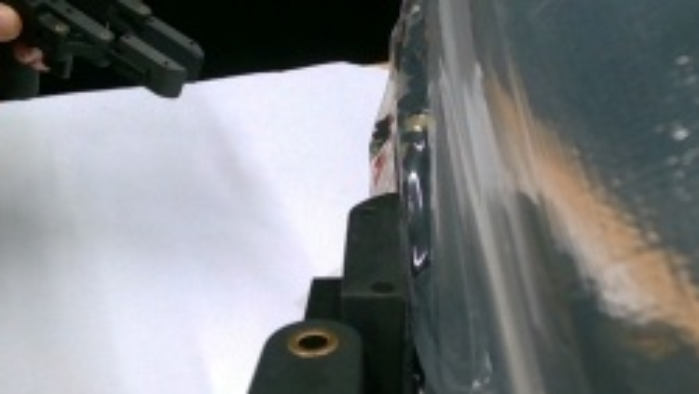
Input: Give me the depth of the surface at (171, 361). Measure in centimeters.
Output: 42.2 centimeters
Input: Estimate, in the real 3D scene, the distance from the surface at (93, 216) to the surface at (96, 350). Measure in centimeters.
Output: 12.7 centimeters
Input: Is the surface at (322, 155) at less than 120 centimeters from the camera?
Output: yep
